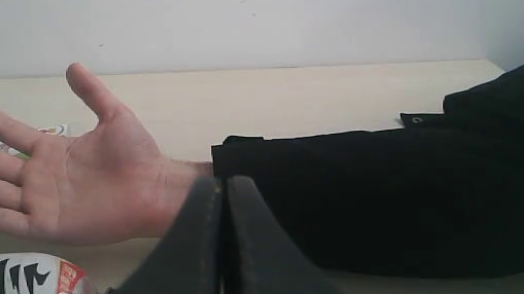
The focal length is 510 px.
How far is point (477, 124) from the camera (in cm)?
38.9
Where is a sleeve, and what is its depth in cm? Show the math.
Position in the image: (443, 200)
Endpoints: (381, 132), (381, 273)
Span in pixels = 273 − 132 = 141 px
Physical span ≈ 9.8 cm
Distance from the camera = focal length × physical span ÷ span in pixels = 510 × 9.8 ÷ 141 = 35.4 cm
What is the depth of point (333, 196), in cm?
33.9
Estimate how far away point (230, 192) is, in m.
0.106
